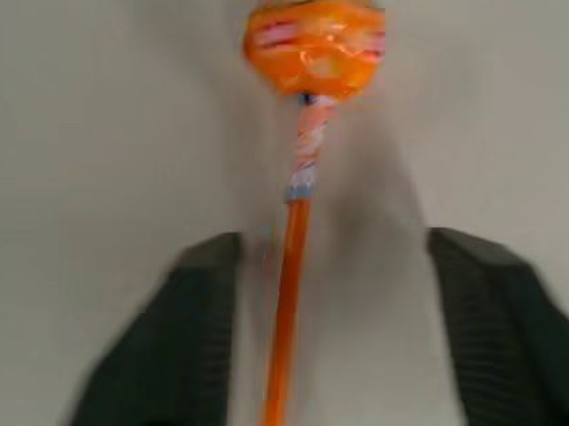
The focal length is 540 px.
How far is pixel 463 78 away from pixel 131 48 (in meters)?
0.068

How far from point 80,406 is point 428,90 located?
8.4 cm

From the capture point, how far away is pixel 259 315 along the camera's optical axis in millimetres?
103

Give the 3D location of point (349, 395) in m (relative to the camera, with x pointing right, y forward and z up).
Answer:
(0.012, 0.099, -0.033)

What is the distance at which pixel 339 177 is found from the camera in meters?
0.106

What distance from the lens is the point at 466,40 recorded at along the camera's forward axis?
0.358ft

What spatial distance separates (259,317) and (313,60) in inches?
1.90

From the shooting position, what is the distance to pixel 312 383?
100 millimetres

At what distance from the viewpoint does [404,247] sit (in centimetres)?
10.4

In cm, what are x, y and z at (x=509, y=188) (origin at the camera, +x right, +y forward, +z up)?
(4.5, 10.5, 0.5)

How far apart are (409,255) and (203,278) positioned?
46mm

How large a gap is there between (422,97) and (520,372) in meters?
0.062

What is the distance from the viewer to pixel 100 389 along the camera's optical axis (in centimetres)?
6.5

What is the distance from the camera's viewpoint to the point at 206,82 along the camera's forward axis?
0.358ft

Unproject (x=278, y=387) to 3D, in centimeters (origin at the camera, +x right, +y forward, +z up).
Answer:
(-0.1, 9.6, -3.1)

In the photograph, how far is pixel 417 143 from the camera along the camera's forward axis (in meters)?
0.107

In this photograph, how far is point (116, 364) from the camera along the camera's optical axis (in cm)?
6.6

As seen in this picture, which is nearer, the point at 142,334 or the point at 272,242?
the point at 142,334

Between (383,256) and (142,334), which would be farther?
(383,256)
